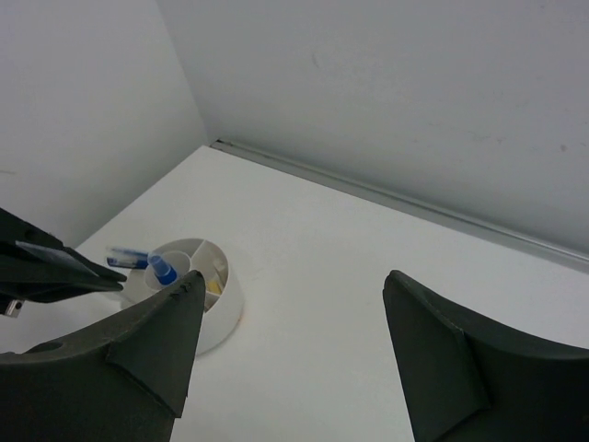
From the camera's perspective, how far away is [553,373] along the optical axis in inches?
2.01

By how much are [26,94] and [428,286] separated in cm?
73.3

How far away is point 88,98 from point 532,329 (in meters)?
0.838

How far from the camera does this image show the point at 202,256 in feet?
1.654

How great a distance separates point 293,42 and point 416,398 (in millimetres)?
627

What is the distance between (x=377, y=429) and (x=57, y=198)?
70.7 cm

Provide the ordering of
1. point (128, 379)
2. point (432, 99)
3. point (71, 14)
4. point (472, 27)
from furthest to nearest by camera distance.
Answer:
1. point (71, 14)
2. point (432, 99)
3. point (472, 27)
4. point (128, 379)

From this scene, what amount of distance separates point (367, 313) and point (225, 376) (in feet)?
0.686

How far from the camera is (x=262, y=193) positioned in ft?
2.336

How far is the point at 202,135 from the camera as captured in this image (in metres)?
0.962

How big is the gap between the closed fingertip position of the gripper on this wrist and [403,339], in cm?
4.8

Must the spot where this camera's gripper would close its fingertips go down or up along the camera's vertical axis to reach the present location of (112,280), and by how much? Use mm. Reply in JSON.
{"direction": "down", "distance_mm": 28}

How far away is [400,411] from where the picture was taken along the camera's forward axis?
1.358ft

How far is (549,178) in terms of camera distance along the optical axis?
0.509 meters

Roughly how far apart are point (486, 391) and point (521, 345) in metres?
0.012

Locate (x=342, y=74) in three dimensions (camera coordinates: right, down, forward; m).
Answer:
(0.073, -0.249, 0.603)

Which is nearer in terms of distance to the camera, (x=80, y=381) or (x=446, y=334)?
(x=80, y=381)

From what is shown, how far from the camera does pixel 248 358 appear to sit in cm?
48.5

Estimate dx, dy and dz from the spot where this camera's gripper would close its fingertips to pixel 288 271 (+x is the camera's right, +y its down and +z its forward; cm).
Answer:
(-1.5, 5.2, 42.5)

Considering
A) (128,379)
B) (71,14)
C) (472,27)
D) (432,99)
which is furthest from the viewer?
(71,14)

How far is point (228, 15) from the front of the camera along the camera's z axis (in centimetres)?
66.2

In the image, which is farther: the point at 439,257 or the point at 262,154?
the point at 262,154

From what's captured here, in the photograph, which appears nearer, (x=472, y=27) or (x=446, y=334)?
(x=446, y=334)

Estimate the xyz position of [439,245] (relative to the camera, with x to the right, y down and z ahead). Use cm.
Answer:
(22.0, 3.4, 56.5)

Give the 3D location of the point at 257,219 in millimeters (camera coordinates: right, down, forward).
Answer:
(-76, -7, 664)

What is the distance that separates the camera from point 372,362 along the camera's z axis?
0.457m

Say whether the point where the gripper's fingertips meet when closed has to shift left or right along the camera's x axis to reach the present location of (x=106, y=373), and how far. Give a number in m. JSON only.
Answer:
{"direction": "left", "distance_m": 0.037}
